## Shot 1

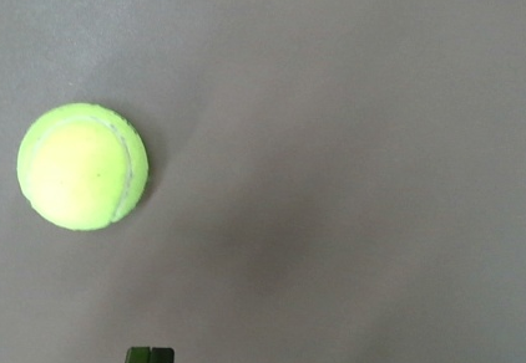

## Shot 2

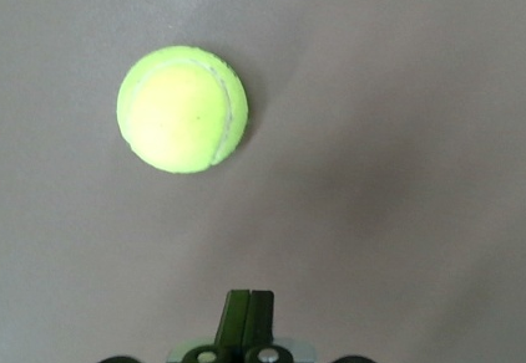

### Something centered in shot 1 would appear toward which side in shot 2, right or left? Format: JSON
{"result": "right"}

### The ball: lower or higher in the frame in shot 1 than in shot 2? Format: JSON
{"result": "lower"}

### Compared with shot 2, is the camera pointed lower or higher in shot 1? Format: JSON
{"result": "higher"}

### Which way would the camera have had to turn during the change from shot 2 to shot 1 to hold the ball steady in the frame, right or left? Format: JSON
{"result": "left"}

